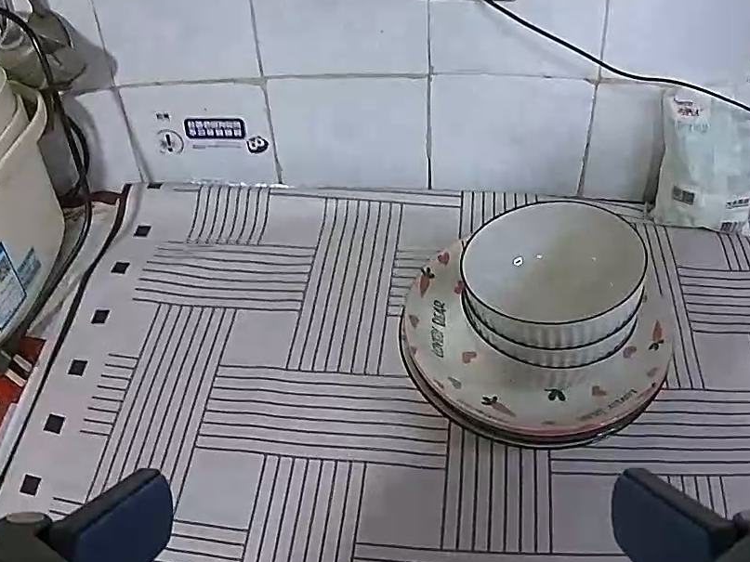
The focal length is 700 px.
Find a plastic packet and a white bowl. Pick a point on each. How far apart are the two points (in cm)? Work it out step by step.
Plastic packet: pixel (714, 144), depth ≈ 55.5 cm
White bowl: pixel (554, 274), depth ≈ 44.1 cm
Gap across the image ≈ 22.3 cm
Depth gap = 55.5 − 44.1 = 11.4 cm
Distance = √(gap across the image² + depth gap²) = √(22.3² + 11.4²) = 25.0 cm
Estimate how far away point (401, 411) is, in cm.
50.0
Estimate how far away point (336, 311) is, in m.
0.57
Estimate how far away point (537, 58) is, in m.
0.56
